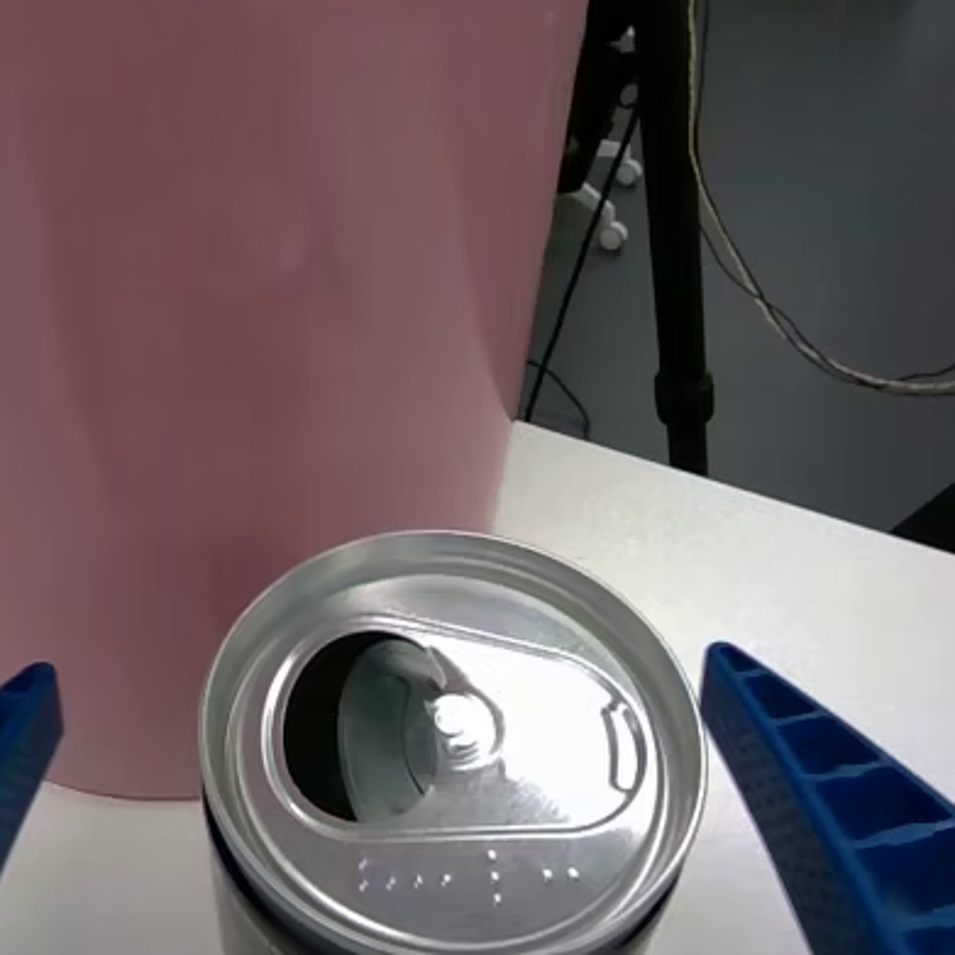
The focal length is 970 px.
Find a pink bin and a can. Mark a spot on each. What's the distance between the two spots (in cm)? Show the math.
Pink bin: pixel (179, 123), depth ≈ 11.0 cm
Can: pixel (440, 834), depth ≈ 9.1 cm
Offset across the image ≈ 7.9 cm
Depth offset = 11.0 - 9.1 = 1.9 cm
Straight-line distance = √(offset across the image² + depth offset²) = √(7.9² + 1.9²) = 8.1 cm
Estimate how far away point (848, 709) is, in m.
0.225
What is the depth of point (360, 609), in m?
0.112
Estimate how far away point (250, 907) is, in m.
0.089
